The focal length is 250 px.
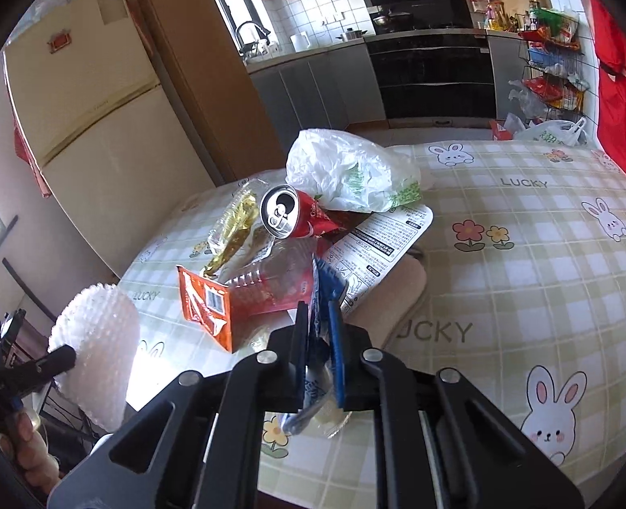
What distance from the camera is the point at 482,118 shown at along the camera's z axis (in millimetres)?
1340

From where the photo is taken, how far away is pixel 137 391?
0.810 feet

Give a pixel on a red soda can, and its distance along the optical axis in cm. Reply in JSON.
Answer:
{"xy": [286, 219], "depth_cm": 24.3}

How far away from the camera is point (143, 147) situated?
0.566m

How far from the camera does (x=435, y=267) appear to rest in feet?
0.805

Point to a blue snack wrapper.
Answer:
[323, 299]

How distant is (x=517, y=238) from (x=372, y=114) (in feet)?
6.265

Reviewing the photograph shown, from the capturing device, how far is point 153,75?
515mm

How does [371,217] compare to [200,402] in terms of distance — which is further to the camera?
[371,217]

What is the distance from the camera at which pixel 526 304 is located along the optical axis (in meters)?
0.172

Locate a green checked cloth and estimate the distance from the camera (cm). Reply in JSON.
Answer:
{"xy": [518, 271], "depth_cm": 19.8}

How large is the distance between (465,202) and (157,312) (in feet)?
1.657

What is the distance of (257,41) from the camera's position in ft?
4.776

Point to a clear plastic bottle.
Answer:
[271, 286]

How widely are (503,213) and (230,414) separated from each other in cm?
35.4

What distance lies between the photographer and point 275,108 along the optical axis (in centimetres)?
110.8

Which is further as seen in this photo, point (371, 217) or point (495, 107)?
point (495, 107)

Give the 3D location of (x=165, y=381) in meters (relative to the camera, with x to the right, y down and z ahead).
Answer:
(-0.190, 0.164, 0.250)

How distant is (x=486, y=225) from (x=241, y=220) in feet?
0.980

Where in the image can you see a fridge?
[93, 121]

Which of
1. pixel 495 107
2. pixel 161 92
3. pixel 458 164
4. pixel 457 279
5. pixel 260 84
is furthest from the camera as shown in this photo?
pixel 495 107

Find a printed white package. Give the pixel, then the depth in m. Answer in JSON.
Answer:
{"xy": [382, 238], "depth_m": 0.235}

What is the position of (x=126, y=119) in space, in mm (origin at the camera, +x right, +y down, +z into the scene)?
(-544, -386, 491)
